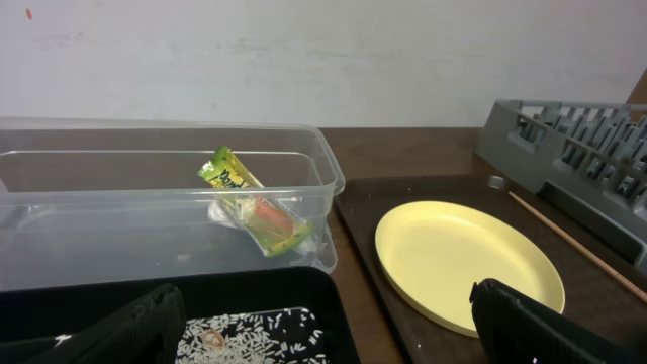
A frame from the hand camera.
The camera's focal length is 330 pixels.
Estimate the straight-line distance from the gripper tips to the black tray at (48, 312).
[A] 4.9 inches
[B] 9.6 inches
-> B
After a 10 inches push forward along its pointing axis, is the end effector still shy of the brown tray at (605, 308)?
[A] Yes
[B] No
-> B
How far left or right of the fingertips is the plate at (448, 247)?
[A] right 5.4 inches
[B] left 5.4 inches
-> A
how far forward along the gripper's pointing direction is the plate at (448, 247) relative to the finger tips
[A] 5.5 inches
[B] 9.0 inches
-> B
sideways move needed to align with the brown tray at (605, 308)?
[A] left 10.8 inches
[B] right 10.8 inches
-> B
How much higher or lower than the tool line is the brown tray at (605, 308), as seen by the wrist camera?
[A] down 7.1 inches
[B] up 7.1 inches
-> A
